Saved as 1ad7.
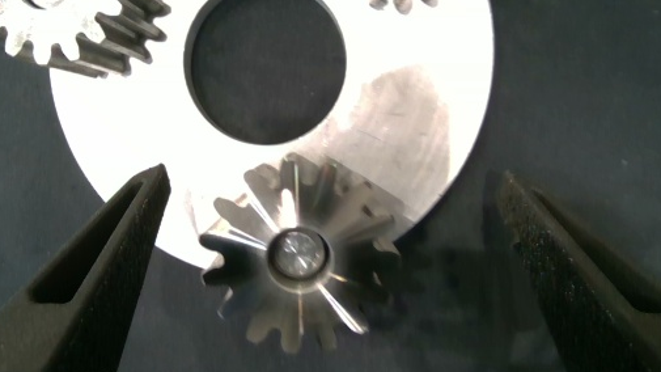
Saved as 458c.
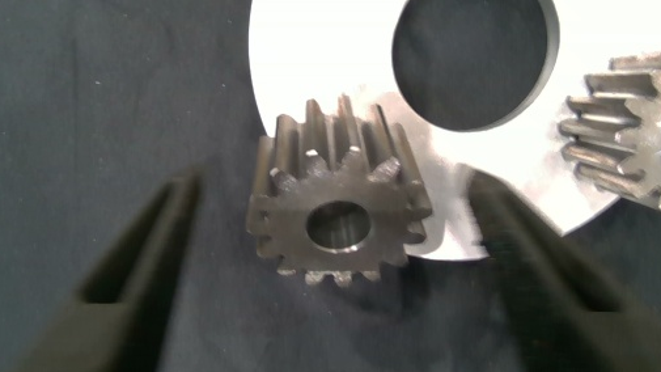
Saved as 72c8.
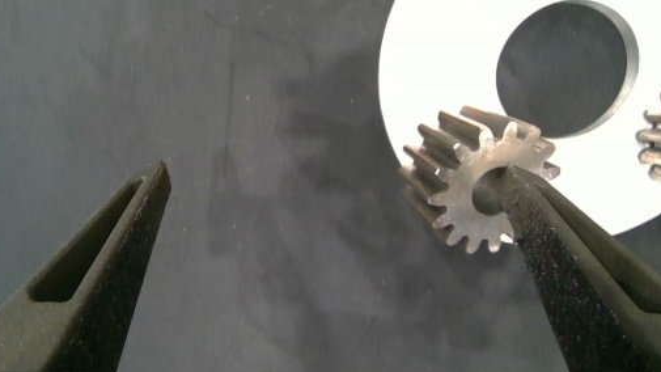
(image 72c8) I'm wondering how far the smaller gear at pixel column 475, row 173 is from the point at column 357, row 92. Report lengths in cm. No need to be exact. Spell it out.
Seven centimetres.

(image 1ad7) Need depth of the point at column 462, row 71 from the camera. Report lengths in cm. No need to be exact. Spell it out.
Thirteen centimetres.

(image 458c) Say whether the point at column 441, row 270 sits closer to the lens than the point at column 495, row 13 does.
Nope.

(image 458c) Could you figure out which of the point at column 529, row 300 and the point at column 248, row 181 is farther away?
The point at column 248, row 181.

